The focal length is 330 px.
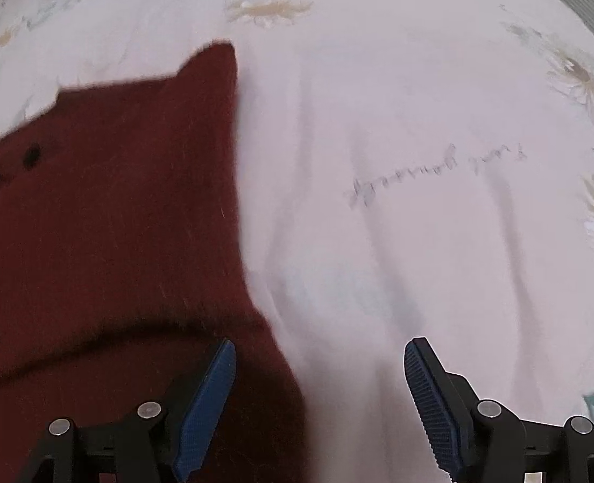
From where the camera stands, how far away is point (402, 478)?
12.8 centimetres

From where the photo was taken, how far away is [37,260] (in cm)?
17.1

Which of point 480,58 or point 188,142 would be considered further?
point 480,58

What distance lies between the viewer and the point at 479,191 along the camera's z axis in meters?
0.179

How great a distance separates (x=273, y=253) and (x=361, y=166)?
72mm

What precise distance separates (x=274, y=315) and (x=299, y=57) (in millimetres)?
186

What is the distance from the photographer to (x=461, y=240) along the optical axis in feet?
0.555

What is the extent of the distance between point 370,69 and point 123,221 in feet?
0.636

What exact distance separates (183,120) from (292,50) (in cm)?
10.9

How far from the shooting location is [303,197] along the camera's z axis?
0.184m

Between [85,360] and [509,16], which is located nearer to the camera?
[85,360]

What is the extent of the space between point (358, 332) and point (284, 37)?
228 millimetres

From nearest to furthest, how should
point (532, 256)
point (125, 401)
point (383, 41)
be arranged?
point (125, 401) < point (532, 256) < point (383, 41)

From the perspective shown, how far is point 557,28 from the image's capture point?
0.859 feet

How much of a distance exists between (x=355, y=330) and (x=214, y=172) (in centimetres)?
10.7

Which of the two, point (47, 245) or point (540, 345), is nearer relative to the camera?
point (540, 345)

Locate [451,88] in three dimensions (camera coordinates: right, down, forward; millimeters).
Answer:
(111, -115, 209)

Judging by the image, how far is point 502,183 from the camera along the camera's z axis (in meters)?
0.181

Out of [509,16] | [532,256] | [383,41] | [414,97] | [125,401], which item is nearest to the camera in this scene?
[125,401]

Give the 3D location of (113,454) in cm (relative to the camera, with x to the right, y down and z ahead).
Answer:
(-4.7, 5.1, 6.1)

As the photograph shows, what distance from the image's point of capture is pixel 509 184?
0.591 ft

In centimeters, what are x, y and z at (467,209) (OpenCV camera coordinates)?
(9.9, -1.9, 17.5)

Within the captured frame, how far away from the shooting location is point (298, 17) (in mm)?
246
